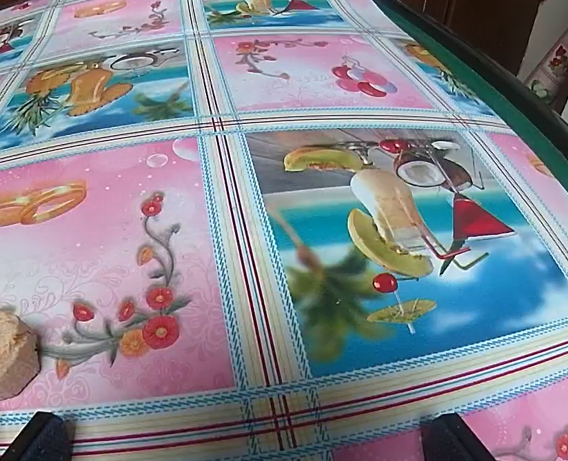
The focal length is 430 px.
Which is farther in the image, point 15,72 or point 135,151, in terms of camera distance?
point 15,72

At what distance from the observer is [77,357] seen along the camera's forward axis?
11.7 centimetres

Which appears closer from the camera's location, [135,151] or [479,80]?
[135,151]

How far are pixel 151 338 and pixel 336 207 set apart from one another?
3.52 inches

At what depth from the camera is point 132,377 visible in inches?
4.50

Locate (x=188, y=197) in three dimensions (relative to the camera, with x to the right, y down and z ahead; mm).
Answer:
(-39, -14, 171)

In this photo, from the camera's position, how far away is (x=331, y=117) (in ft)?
0.73

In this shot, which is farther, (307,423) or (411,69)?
(411,69)

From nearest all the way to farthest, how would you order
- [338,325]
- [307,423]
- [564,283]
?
[307,423] → [338,325] → [564,283]

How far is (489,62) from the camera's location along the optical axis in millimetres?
298

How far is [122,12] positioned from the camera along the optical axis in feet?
1.16

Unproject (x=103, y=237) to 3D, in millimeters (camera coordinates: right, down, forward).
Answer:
(-69, 1, 153)

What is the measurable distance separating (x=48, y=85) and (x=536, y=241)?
304mm

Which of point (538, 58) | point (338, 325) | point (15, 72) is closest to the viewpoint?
point (338, 325)

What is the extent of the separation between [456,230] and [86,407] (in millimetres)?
155

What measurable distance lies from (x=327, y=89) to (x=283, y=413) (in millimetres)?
195

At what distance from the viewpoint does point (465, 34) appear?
3.885ft

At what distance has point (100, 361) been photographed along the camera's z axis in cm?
11.7

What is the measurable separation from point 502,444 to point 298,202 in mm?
118

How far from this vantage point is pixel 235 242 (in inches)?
6.11

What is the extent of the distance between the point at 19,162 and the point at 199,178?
0.10 meters

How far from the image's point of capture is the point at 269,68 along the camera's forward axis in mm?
265

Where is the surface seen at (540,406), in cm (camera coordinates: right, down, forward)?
(8.9, 5.5, 11.5)
